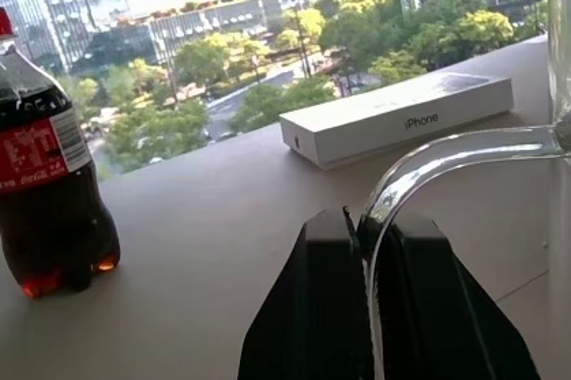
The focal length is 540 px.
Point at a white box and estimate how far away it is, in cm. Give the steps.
Position in the image: (334, 134)
Edge pixels: (289, 145), (510, 84)
Apparent size = sqrt((510 - 289)**2 + (145 - 84)**2) = 229 px
True size ~ 19.5 cm
Distance from the camera = focal length * true size / apparent size = 540 * 19.5 / 229 = 46.0 cm
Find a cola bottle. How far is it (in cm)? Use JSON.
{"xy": [22, 145], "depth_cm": 27.2}
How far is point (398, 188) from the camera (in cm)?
9.0
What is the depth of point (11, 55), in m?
0.284
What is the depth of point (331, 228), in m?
0.082
